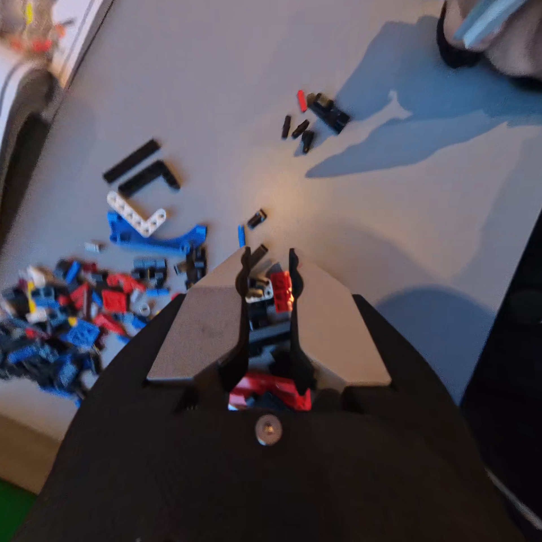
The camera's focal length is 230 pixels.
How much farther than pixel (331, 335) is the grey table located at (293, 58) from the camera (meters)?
About 0.105 m.
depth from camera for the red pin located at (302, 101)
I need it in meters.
About 0.181 m.
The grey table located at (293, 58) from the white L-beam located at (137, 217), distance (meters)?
About 0.175 m.
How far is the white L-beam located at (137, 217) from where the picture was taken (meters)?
About 0.170 m.
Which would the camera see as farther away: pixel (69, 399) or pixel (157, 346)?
Pixel (69, 399).
